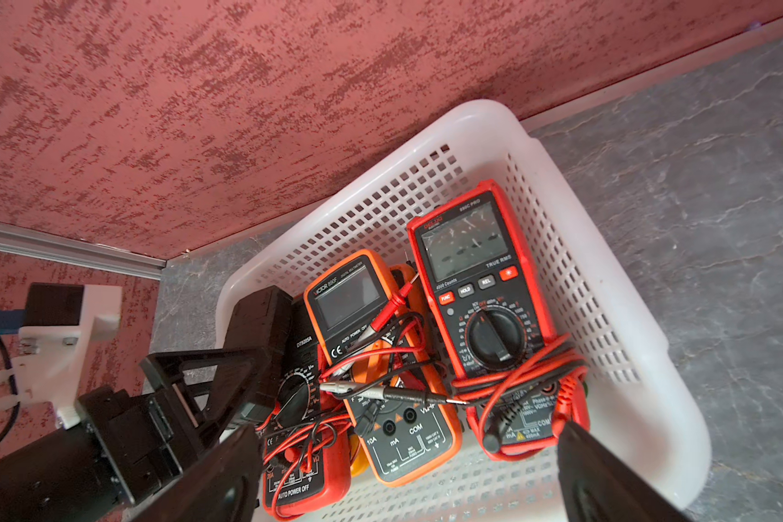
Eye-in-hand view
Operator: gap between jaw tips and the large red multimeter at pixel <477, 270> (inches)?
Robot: 5.7 inches.
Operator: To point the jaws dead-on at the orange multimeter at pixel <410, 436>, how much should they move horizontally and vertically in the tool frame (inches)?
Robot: Right by 0.2 inches, then down by 4.8 inches.
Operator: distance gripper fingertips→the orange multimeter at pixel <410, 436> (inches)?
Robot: 6.0 inches.
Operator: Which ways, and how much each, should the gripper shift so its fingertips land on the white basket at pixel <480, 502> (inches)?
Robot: Right by 1.9 inches, then down by 5.0 inches, then forward by 2.0 inches.
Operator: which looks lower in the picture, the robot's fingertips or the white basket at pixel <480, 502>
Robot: The white basket at pixel <480, 502>.
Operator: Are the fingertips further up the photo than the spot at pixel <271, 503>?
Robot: Yes.
